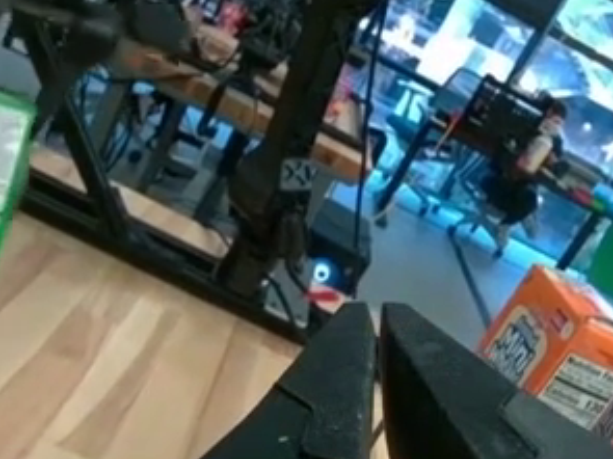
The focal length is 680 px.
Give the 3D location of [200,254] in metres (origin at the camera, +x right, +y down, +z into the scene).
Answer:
(-0.122, 0.028, 0.785)

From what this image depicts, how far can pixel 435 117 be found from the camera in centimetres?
439.6

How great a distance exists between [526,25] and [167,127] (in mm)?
2880

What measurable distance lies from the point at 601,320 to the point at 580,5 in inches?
184.01

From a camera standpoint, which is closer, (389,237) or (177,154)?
(177,154)

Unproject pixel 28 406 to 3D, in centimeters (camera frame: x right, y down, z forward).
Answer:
(-19.6, 12.5, 48.2)

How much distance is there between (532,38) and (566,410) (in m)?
4.591

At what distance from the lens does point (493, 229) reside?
4545mm

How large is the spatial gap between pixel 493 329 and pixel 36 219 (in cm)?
51.8

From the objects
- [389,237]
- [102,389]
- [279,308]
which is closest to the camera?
[102,389]

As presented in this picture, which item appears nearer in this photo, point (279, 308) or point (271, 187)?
point (271, 187)

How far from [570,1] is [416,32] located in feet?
3.388

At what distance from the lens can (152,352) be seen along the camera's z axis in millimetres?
610

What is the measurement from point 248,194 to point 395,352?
61.2cm

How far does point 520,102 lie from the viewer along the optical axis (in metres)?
4.115

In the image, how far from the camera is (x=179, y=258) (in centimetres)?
75.2

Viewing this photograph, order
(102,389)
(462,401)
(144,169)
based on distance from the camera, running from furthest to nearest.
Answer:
1. (144,169)
2. (102,389)
3. (462,401)

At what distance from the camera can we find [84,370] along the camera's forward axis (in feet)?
1.783

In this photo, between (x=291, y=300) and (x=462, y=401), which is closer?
(x=462, y=401)

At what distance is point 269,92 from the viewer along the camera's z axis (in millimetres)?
1907

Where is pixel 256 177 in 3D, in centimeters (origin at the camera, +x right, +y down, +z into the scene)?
(-5.0, -5.3, 68.8)

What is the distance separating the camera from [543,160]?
418.2 cm

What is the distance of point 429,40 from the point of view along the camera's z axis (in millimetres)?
4529
